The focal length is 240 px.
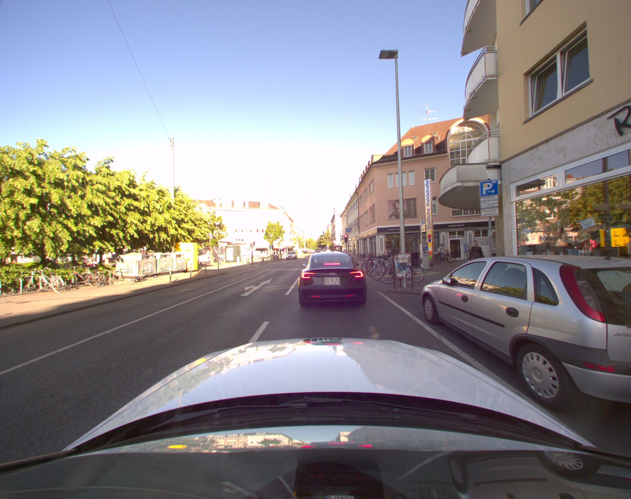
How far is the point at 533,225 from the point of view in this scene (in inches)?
324

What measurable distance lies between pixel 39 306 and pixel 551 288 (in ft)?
41.9

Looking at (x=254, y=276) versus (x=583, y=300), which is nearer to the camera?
(x=583, y=300)

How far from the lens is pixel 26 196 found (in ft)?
32.7

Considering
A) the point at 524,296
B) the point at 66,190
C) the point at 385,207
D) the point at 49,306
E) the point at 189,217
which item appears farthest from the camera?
the point at 385,207

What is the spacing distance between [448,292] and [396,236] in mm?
28713

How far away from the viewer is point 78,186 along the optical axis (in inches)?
467

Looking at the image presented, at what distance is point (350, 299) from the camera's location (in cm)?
577

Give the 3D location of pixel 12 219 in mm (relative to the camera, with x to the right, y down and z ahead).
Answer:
(-12182, -1104, 9361)

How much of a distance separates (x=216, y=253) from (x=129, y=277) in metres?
27.5

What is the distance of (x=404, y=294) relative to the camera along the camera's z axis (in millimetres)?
7620

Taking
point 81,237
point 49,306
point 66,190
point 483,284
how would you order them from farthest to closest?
point 81,237 → point 66,190 → point 49,306 → point 483,284

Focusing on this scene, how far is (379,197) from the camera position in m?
27.2

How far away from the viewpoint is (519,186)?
8.20 meters

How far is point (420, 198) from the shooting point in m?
25.7

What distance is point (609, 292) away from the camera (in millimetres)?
2149

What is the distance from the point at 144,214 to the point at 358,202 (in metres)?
30.4

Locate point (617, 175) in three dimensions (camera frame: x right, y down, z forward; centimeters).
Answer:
(664, -160, 527)

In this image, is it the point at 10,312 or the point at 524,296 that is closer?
the point at 524,296

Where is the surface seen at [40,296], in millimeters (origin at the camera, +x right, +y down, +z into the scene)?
(-11187, 1903, 9449)

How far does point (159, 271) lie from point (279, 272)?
8001 millimetres

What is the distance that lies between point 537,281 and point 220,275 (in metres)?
17.5

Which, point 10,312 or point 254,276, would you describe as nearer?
point 10,312
